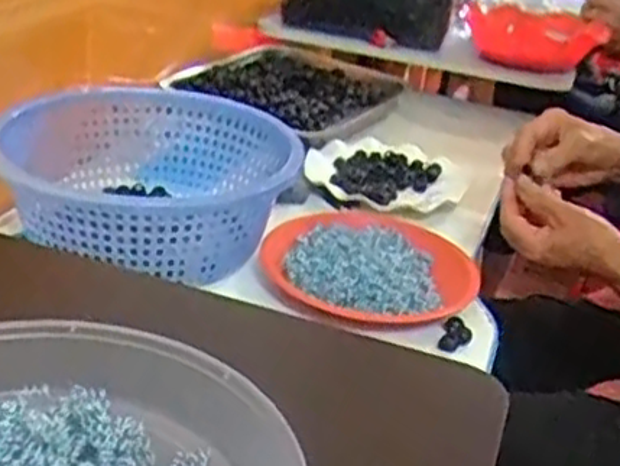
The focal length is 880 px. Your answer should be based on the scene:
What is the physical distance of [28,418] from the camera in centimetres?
42.6

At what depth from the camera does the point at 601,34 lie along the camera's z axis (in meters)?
1.599

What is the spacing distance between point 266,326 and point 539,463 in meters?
0.359

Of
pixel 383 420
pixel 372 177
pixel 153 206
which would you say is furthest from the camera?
pixel 372 177

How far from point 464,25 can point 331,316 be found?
90.2cm

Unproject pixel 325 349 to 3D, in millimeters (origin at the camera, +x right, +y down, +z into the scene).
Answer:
(10, 71, 538)

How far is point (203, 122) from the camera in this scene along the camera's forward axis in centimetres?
94.4

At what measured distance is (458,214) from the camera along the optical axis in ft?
3.221

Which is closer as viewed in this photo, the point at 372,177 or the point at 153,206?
the point at 153,206

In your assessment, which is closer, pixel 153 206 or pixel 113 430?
pixel 113 430

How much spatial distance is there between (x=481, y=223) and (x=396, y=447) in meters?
0.512

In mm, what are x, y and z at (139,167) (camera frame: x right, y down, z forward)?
(-183, -71, 940)

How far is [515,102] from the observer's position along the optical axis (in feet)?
4.623

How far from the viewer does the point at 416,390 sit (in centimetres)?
52.7

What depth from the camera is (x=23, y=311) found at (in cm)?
57.9

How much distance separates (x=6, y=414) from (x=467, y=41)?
123.9cm

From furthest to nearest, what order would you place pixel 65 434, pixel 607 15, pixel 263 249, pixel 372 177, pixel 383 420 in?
pixel 607 15 > pixel 372 177 > pixel 263 249 > pixel 383 420 > pixel 65 434

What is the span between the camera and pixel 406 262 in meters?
0.822

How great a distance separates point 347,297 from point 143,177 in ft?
1.014

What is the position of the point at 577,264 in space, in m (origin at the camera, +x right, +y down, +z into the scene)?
(0.248, 0.029, 0.813)

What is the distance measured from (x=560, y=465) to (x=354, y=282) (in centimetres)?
24.3

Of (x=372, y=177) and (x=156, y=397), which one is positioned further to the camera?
(x=372, y=177)

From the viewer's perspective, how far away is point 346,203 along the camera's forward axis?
980mm
